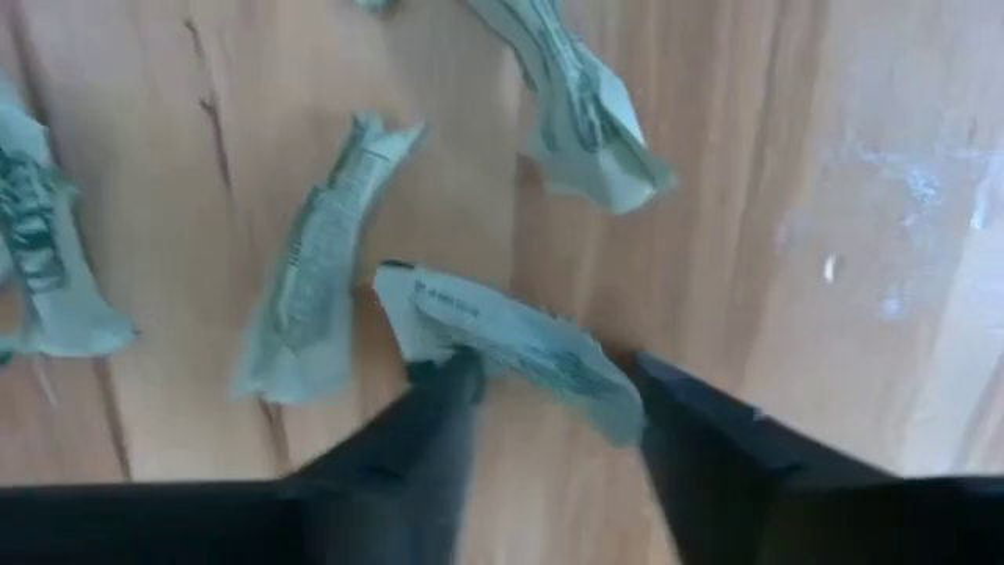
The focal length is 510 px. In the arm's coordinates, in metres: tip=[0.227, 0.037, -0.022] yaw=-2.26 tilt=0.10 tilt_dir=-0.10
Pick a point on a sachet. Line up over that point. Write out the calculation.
Sachet: pixel (469, 314)
Where the gripper would land: (558, 371)
Offset right in the image: about -0.017 m
Offset up in the image: about 0.017 m
Image right, in the arm's axes = (cos(yaw), sin(yaw)) = (cos(-2.26), sin(-2.26)) = (-0.636, -0.772)
Image up, in the arm's axes = (-sin(yaw), cos(yaw)) = (0.772, -0.636)
Move = offset right * image right + offset up * image up = -0.017 * (-0.636, -0.772) + 0.017 * (0.772, -0.636) = (0.024, 0.002) m
Goal = tip + move = (0.227, 0.037) + (0.024, 0.002) = (0.251, 0.039) m
Length of the move = sqrt(0.024^2 + 0.002^2) = 0.024 m
Lined up already (within 0.02 m)? 0.024 >= 0.02, so no
